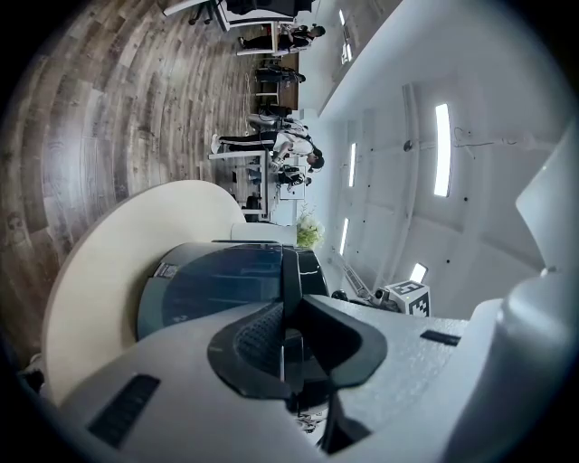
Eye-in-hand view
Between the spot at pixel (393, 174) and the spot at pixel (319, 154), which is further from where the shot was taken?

spot at pixel (393, 174)

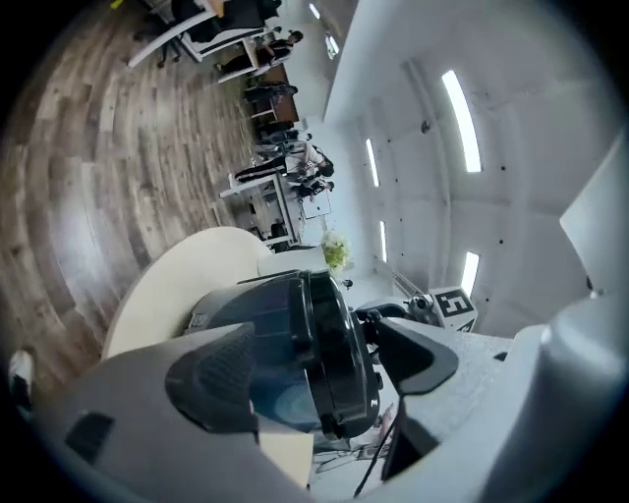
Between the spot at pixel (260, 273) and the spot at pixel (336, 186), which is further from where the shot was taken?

spot at pixel (336, 186)

